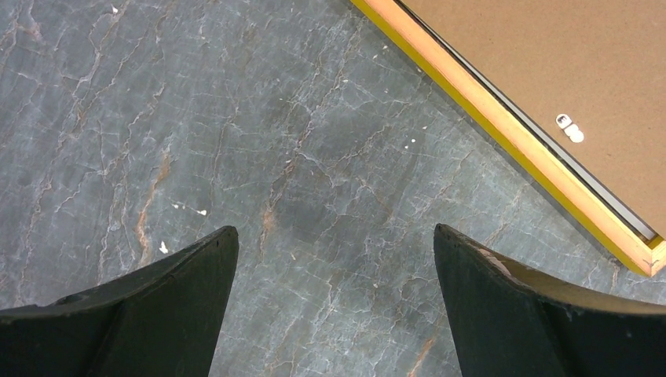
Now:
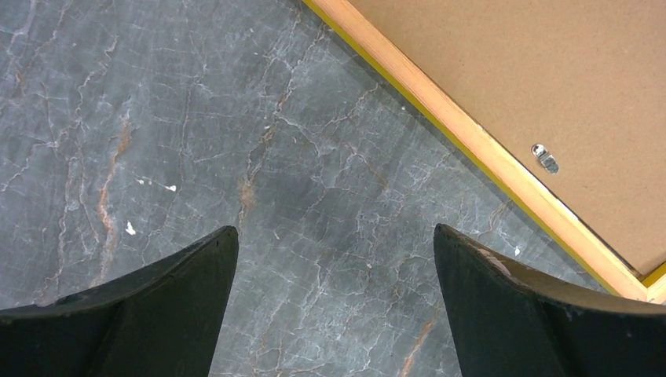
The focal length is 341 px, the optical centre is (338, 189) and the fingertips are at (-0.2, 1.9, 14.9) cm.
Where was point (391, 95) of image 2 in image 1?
[396, 135]
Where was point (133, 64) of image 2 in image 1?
[176, 106]
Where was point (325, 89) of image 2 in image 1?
[339, 129]
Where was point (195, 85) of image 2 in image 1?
[228, 124]
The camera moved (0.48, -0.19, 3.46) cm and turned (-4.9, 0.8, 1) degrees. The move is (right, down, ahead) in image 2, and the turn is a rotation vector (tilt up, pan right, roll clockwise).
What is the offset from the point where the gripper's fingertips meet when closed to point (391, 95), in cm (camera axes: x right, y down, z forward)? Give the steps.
Same point in image 1: (396, 135)
Lens distortion: small
With the camera's turn undone = (396, 135) rotated by (4.9, -0.8, -1) degrees = (391, 104)
Disparity in y = 104 - 95 = 9 px, too small to triangulate
Depth ~ 23.3 cm
Right of the camera = (x - centre x) * depth / focal length = (391 - 338) * 23.3 / 341 = 3.6 cm
Down from the camera = (y - centre y) * depth / focal length = (95 - 189) * 23.3 / 341 = -6.4 cm
Offset = (right, down, depth) - fingertips = (3.6, -6.4, 23.3) - (-0.2, 1.9, 14.9) = (3.8, -8.3, 8.4) cm
If I closed now, would that point be between the fingertips? no
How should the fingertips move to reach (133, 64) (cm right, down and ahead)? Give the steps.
Same point in image 1: (176, 106)
Lens distortion: small
With the camera's turn undone = (176, 106) rotated by (4.9, -0.8, -1) degrees = (164, 77)
Disparity in x = 164 - 133 = 31 px
Pixels from centre = 164 - 338 = -174 px
Depth = (focal length * move right - pixels from centre * move ahead) / disparity = (341 * 0.48 - (-174) * 3.46) / 31 = (163.68 - (-602.04)) / 31 = 765.72 / 31 = 24.7 cm
Right of the camera ~ -15.1 cm
Down from the camera ~ -9.2 cm
Offset = (right, down, depth) - fingertips = (-15.1, -9.2, 24.7) - (-0.2, 1.9, 14.9) = (-14.9, -11.1, 9.8) cm
If I closed now, would that point be between the fingertips? no
